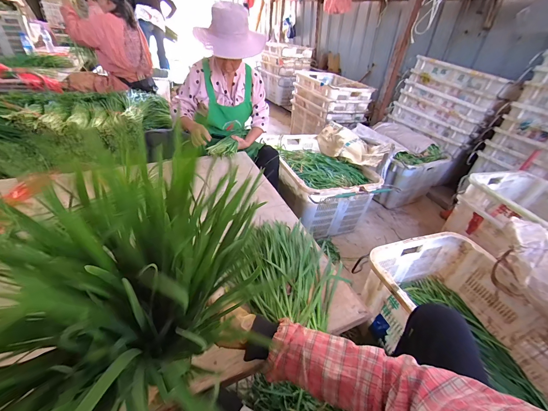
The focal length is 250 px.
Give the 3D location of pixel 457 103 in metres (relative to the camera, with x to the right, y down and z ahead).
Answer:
(1.133, -0.631, 1.534)

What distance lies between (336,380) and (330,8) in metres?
2.800

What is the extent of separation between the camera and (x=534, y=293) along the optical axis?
682mm

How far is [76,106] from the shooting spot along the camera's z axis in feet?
4.415

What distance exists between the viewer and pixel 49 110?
1.289 metres

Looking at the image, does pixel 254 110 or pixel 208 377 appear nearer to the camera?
pixel 208 377

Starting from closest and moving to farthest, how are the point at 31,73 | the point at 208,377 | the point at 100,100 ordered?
the point at 208,377, the point at 100,100, the point at 31,73

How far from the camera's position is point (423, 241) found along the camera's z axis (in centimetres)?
91.6

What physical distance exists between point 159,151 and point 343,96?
1.382 meters

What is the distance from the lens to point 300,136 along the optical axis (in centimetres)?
165.9

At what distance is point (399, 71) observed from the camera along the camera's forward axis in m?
1.911

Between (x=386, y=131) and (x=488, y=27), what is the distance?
0.964m

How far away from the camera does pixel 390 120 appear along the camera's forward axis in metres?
1.961

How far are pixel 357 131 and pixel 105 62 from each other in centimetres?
184.0

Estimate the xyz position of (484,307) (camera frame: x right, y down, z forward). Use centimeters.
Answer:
(75.3, 36.4, 89.0)

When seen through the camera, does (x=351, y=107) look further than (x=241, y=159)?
Yes

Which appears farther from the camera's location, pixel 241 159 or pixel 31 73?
pixel 31 73

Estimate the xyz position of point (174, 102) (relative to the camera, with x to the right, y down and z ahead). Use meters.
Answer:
(-0.496, -0.511, 1.234)

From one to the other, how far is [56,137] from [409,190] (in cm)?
197.0

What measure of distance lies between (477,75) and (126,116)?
2.021 m

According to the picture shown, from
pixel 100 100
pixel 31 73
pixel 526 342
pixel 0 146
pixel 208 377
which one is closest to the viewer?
pixel 208 377

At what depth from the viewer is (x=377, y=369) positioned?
333mm

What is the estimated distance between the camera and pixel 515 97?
4.427 ft
